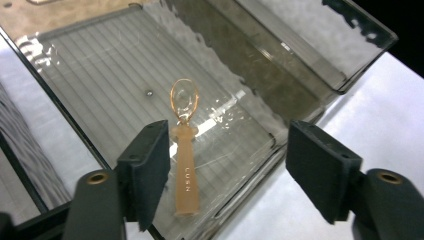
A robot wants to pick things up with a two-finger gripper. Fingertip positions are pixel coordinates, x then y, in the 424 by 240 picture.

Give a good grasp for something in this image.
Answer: [[154, 184], [213, 179]]

